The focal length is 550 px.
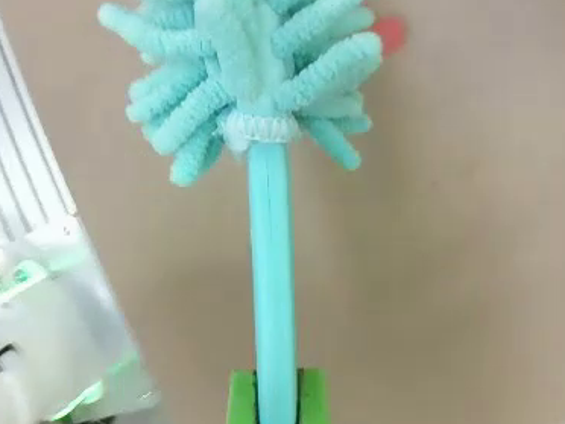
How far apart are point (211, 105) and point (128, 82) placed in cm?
30.2

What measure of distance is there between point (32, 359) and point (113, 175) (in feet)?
0.665

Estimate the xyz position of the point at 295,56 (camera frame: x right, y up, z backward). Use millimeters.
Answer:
(3, 35, -121)

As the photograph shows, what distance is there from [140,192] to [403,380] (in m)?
0.243

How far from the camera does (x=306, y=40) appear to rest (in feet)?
0.389

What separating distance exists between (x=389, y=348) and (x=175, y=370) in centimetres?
17.8

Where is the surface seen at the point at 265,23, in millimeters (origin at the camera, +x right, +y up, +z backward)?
(-3, 41, -116)

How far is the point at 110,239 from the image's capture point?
430 mm

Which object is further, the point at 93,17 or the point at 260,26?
the point at 93,17

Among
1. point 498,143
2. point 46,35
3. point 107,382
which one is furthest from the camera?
point 107,382

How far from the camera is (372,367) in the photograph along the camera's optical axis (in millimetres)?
392

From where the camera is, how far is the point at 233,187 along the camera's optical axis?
39.3 centimetres

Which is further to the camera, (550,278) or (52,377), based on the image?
(52,377)

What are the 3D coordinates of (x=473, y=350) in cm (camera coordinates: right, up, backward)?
(13.6, -9.6, -37.0)

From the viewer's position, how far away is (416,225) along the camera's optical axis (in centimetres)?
36.4

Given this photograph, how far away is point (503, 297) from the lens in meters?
0.358

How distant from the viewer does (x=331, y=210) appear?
377 mm

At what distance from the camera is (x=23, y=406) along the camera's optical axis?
416mm

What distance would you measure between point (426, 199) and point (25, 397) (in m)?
0.363

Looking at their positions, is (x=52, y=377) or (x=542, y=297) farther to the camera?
(x=52, y=377)

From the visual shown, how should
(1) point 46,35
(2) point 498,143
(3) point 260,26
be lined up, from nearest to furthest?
1. (3) point 260,26
2. (2) point 498,143
3. (1) point 46,35

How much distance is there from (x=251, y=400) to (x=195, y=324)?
312 millimetres

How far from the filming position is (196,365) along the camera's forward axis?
0.434 m
